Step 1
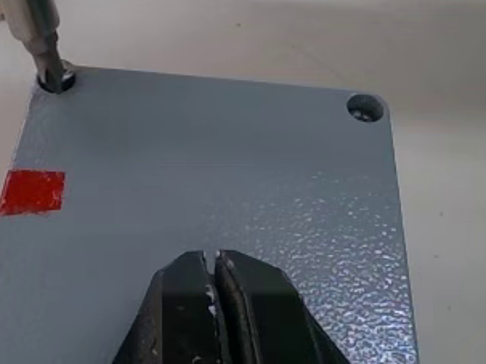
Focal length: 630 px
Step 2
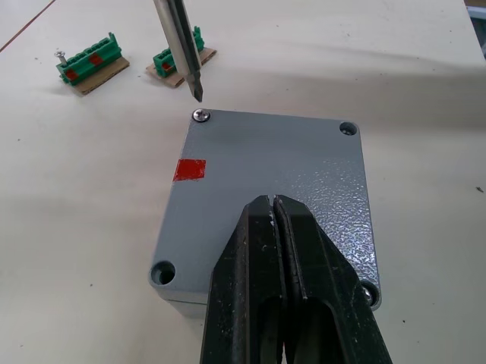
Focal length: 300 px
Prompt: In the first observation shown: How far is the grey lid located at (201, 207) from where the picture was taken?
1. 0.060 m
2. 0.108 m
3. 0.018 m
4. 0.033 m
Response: 2. 0.108 m

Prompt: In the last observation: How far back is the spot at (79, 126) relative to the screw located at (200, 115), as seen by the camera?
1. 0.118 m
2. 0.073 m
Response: 2. 0.073 m

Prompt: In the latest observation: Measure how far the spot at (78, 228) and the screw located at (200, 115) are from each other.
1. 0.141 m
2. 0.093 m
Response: 2. 0.093 m

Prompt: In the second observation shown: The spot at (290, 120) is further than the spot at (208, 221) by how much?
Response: 0.024 m.

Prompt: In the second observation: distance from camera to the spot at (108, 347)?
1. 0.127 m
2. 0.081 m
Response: 1. 0.127 m

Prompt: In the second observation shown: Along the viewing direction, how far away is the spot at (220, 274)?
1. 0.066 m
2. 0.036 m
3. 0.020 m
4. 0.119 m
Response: 1. 0.066 m

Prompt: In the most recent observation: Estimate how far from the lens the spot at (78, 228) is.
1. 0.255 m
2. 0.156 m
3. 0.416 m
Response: 2. 0.156 m

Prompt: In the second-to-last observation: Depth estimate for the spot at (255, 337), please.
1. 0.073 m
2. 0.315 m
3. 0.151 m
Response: 1. 0.073 m

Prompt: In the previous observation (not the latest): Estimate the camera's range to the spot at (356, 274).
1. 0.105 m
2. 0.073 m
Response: 1. 0.105 m

